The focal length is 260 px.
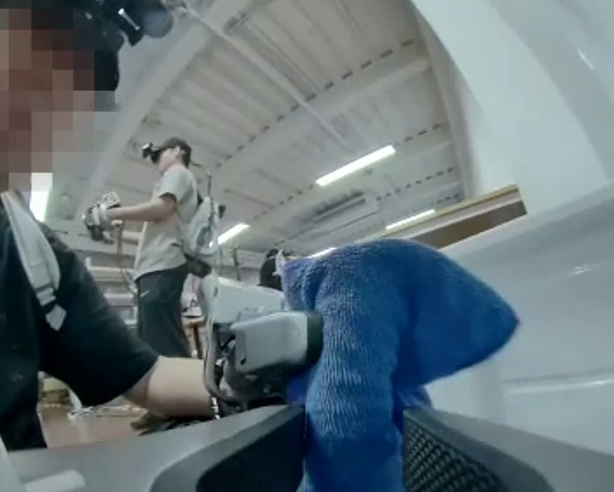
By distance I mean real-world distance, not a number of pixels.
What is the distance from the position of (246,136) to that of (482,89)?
3.363 metres

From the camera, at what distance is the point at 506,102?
513mm

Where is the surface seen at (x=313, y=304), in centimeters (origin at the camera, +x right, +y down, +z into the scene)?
(0.2, 2.7, 12.2)

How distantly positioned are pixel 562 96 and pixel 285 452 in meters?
0.524

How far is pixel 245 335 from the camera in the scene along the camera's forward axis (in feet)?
0.471

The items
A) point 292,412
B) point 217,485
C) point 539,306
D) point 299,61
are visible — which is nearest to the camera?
point 217,485

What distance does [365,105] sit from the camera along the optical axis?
3108mm

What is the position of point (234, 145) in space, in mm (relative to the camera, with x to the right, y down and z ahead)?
(-1029, -1404, 3693)

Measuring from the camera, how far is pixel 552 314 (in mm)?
192

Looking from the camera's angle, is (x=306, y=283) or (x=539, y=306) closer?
(x=306, y=283)

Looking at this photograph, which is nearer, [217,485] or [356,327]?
[217,485]

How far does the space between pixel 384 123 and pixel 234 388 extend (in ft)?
12.720

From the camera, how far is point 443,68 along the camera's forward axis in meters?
2.211

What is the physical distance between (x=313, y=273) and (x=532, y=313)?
0.829ft

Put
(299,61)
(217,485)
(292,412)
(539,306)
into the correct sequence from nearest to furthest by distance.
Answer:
(217,485), (292,412), (539,306), (299,61)

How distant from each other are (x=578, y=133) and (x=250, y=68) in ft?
10.112

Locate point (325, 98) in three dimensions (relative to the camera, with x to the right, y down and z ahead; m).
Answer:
(0.173, -1.787, 3.059)

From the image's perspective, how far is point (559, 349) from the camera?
7.09 inches

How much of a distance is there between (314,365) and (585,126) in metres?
0.463

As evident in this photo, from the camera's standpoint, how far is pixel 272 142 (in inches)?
136.15

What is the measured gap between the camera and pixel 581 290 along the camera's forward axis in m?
0.170

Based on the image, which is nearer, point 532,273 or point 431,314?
point 431,314

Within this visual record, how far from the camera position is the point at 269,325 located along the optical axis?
0.424 ft
